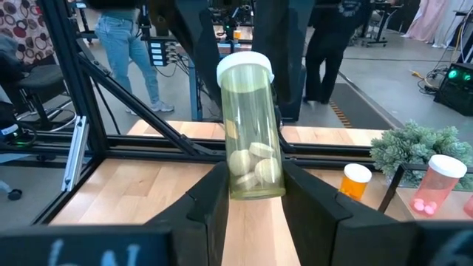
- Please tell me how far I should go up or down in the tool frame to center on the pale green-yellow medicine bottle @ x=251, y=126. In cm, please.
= up 2.2
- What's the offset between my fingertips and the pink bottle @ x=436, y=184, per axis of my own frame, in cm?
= right 18.2, down 7.3, forward 10.0
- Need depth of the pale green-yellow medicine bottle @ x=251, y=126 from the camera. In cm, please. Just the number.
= 10.0
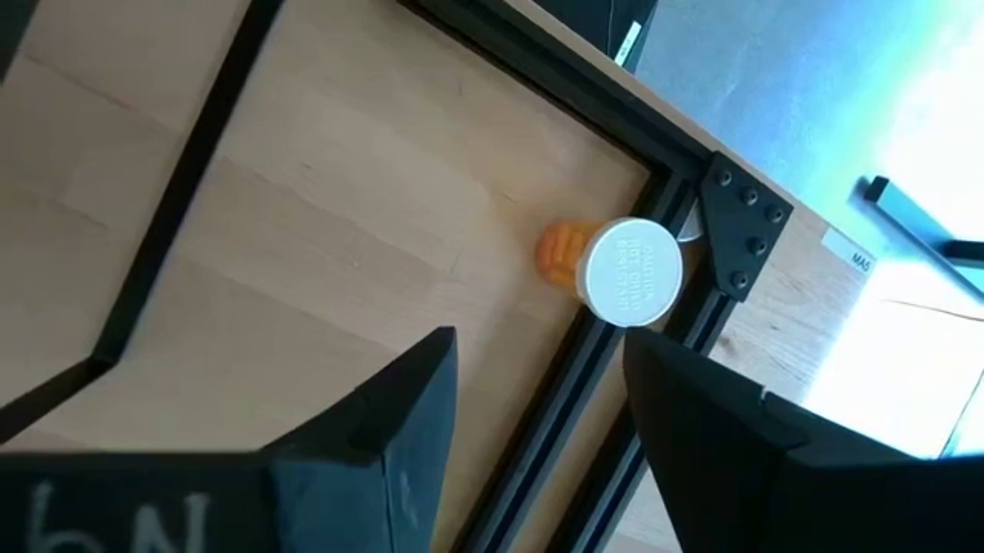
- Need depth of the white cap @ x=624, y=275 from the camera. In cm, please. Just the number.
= 20.2
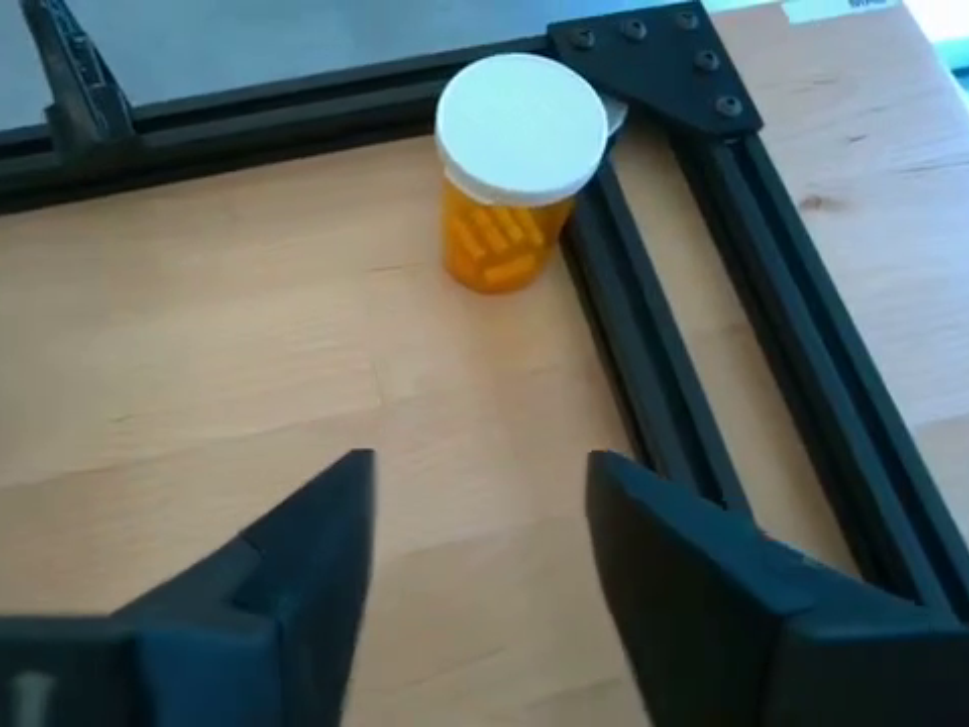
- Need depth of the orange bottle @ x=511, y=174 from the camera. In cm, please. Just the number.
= 16.5
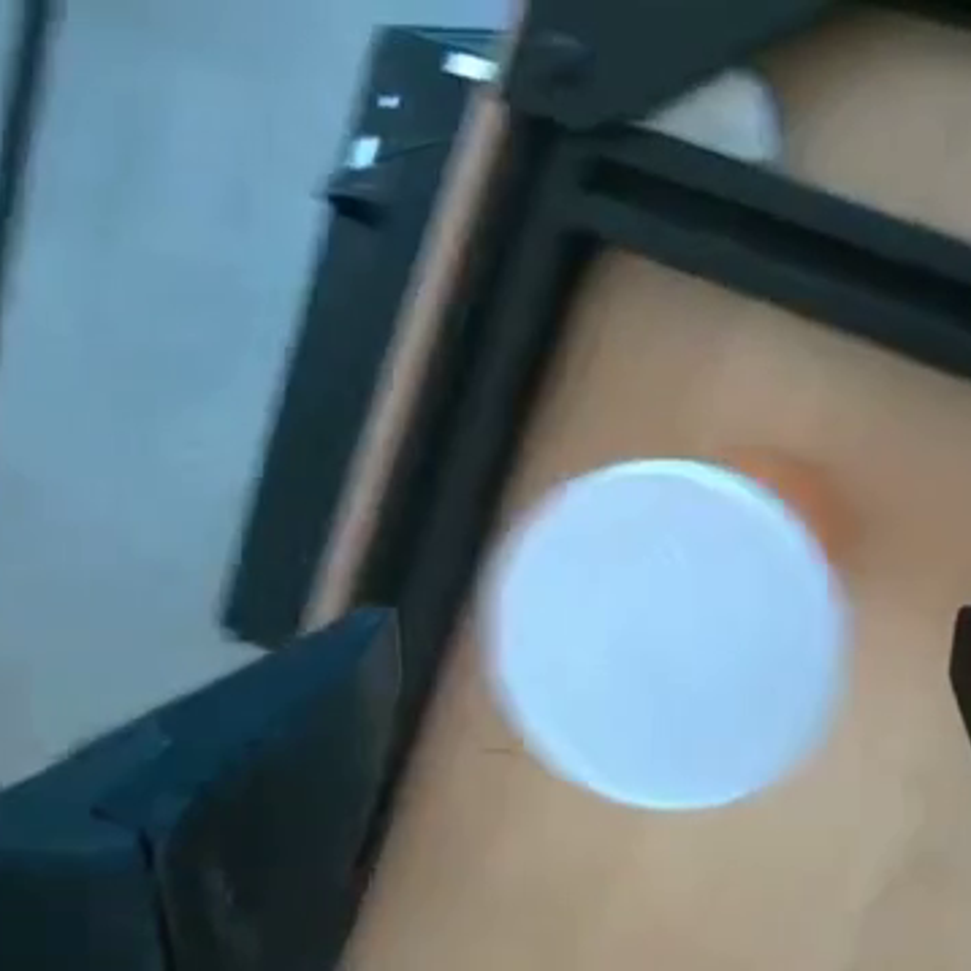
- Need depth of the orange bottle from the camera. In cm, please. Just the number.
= 11.0
